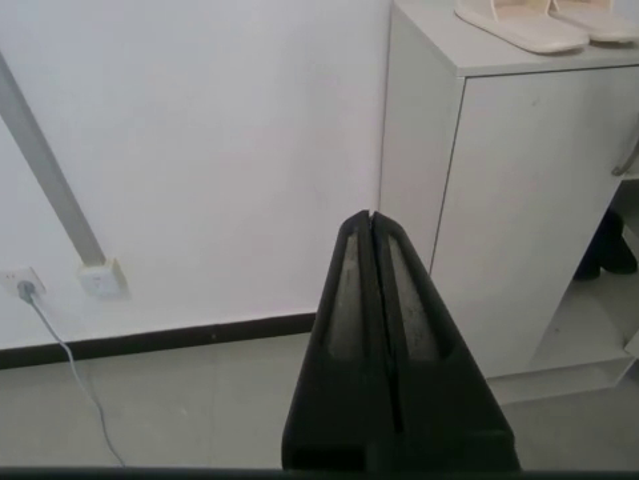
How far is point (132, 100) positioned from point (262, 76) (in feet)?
0.641

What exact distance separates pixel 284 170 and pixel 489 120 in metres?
0.394

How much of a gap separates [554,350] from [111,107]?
36.17 inches

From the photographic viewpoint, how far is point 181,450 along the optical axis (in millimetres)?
874

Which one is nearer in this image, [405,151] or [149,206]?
[405,151]

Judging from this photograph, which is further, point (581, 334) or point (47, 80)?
point (581, 334)

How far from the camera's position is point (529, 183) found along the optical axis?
51.5cm

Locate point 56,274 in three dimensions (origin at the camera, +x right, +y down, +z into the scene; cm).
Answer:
(-49.2, 6.4, 83.5)

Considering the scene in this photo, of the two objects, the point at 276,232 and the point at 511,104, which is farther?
the point at 276,232

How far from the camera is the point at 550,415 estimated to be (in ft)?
3.024

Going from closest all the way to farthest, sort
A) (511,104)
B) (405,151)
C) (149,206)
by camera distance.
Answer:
1. (511,104)
2. (405,151)
3. (149,206)

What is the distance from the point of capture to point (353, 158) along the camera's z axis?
768mm

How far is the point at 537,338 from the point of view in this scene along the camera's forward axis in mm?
764

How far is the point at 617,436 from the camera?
0.890 meters

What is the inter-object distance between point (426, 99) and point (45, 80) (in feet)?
1.719

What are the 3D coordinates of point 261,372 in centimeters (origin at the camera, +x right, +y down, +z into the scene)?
(-12.8, 29.3, 97.3)

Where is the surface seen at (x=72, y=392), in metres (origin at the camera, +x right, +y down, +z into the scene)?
(-0.527, 0.326, 0.947)

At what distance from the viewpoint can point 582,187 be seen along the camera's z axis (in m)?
0.534

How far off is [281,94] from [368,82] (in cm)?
13.7

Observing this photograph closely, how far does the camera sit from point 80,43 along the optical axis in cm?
60.3

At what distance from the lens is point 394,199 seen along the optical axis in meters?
0.711

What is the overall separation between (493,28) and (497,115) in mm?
100

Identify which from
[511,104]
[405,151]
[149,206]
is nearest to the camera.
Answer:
[511,104]
